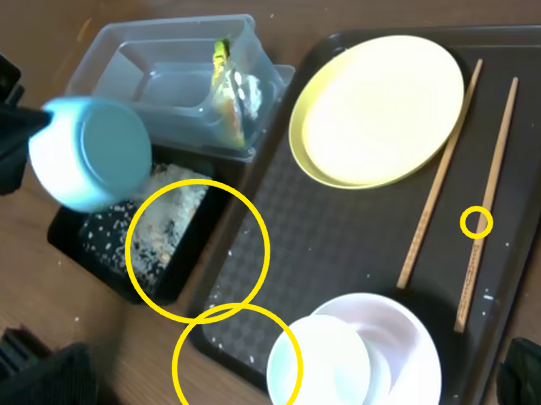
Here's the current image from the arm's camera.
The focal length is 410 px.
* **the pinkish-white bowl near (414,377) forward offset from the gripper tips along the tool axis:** 15.5 cm
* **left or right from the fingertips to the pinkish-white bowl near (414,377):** right
